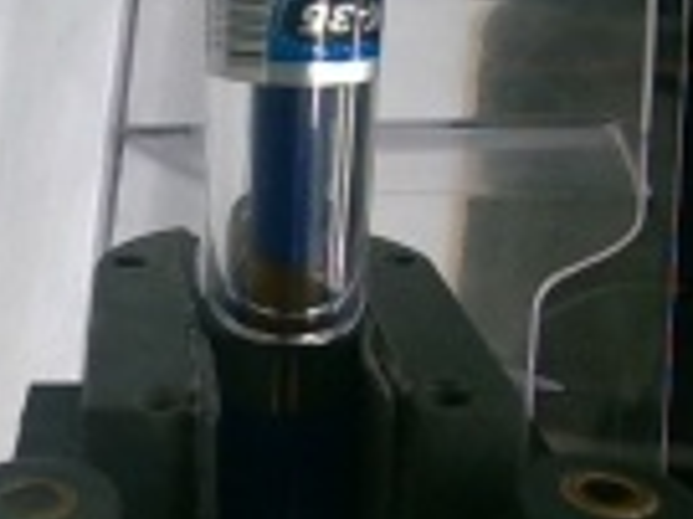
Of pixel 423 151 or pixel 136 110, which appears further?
pixel 136 110

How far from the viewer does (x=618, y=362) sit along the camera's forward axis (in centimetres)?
24.5

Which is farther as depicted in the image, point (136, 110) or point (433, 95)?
point (136, 110)

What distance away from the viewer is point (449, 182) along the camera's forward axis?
196mm

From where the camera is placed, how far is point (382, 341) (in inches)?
3.48

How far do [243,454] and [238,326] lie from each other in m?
0.01

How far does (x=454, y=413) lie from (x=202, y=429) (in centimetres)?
1.7

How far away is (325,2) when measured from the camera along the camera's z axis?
7.9 centimetres

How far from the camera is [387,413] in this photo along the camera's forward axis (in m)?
0.08

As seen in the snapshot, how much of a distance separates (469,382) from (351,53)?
0.99 inches

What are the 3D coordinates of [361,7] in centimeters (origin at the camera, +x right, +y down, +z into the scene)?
(0.1, -1.8, 8.1)

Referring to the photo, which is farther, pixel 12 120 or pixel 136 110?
pixel 136 110

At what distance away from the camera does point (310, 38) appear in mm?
80

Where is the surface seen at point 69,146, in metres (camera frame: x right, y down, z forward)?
(-0.053, -0.022, 0.209)

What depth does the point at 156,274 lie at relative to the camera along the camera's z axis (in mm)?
96

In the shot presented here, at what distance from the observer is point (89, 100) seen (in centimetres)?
21.4

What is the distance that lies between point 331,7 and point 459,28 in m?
0.12

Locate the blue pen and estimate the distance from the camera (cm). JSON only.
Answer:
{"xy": [300, 33], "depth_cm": 8.0}
